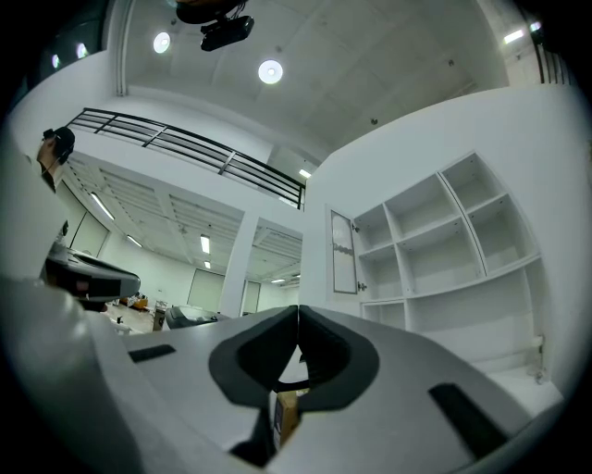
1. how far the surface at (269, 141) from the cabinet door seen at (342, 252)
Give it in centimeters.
402.3 centimeters
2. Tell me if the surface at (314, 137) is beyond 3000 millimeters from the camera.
Yep
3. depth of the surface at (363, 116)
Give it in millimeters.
3040 millimeters
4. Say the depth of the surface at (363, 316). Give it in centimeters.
77.4 centimeters
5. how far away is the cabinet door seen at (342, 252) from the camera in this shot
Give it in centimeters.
88.8 centimeters
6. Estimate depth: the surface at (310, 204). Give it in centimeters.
250.0 centimeters
